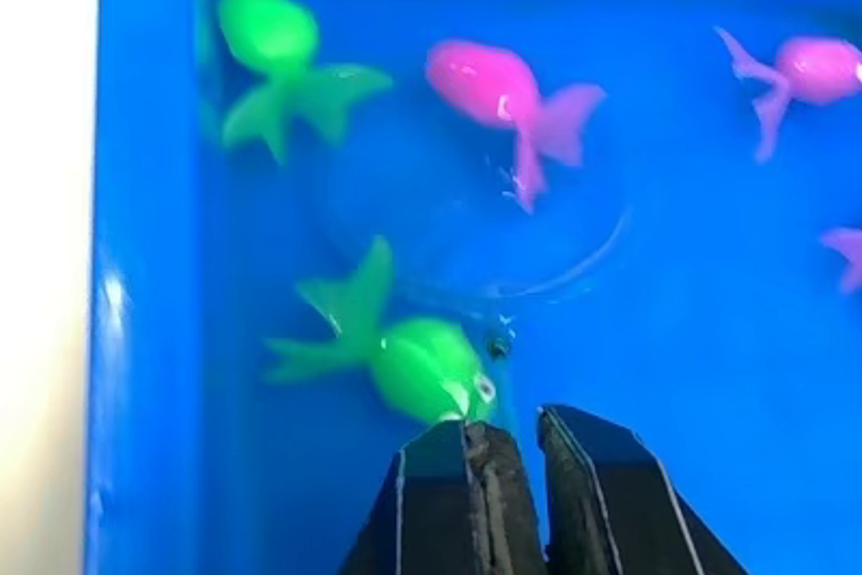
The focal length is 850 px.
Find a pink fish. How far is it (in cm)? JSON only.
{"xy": [488, 82], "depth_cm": 16.4}
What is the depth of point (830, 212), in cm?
18.8
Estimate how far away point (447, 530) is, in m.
0.069
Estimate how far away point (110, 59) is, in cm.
9.0
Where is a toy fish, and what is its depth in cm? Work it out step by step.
Position in the image: (268, 29)
Edges: (223, 143), (315, 27)
Apparent size = √((315 − 223)² + (143 − 27)²) = 148 px
True size ≈ 2.8 cm
Distance = focal length × true size ÷ apparent size = 850 × 2.8 ÷ 148 = 16.1 cm
